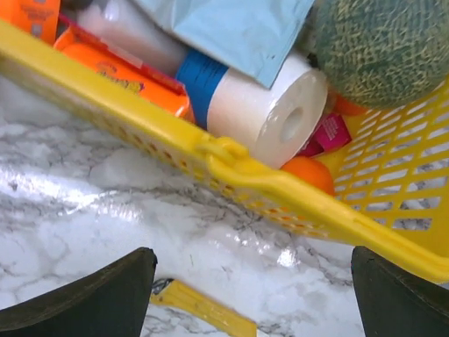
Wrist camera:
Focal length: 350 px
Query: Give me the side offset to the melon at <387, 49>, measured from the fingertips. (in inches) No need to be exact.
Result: Right: 4 in.
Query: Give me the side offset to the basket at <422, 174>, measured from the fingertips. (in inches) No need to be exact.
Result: Right: 5 in.
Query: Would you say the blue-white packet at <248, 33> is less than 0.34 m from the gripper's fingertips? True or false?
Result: True.
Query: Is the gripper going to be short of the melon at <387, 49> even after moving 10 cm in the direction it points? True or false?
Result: True.
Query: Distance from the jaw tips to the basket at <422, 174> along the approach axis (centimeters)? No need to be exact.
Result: 10 cm.
